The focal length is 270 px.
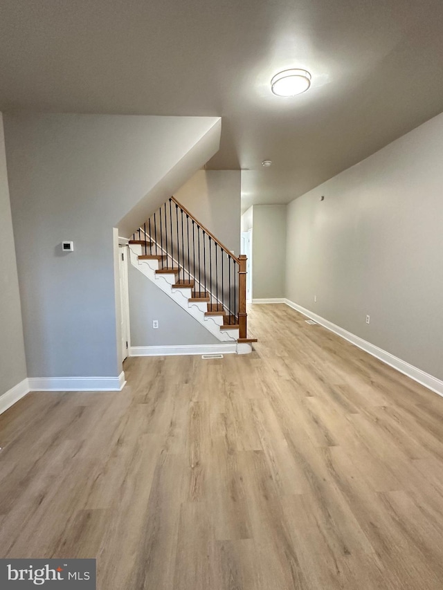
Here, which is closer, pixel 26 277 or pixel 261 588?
pixel 261 588

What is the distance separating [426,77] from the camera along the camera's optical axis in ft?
6.58

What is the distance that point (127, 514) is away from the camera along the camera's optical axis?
1.41m

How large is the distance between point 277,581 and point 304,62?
285cm

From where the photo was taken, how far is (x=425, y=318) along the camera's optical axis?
2.79 m

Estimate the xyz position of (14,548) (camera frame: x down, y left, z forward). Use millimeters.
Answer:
(1156, 943, 1241)

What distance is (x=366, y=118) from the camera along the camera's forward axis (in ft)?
8.52

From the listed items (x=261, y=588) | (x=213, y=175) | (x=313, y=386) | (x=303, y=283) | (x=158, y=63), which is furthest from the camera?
(x=303, y=283)

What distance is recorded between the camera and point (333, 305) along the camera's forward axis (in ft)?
15.6

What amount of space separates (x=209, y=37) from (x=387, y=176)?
270cm

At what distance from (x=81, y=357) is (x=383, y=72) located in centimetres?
350

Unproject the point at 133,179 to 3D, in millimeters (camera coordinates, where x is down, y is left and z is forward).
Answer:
(-1100, 833, 2588)

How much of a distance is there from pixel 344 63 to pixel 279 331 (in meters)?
3.71

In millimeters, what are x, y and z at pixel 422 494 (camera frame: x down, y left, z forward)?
(1119, -1129, 1526)

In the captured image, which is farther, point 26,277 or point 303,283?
point 303,283

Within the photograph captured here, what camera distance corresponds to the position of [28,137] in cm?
246

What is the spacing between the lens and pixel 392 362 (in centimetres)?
326

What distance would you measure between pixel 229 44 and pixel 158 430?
2.68m

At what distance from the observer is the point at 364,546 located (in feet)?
4.11

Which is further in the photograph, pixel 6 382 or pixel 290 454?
pixel 6 382

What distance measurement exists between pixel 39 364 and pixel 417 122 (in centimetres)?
450

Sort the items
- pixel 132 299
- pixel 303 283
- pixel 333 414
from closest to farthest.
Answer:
1. pixel 333 414
2. pixel 132 299
3. pixel 303 283

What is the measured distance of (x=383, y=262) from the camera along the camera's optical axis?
3.41 metres
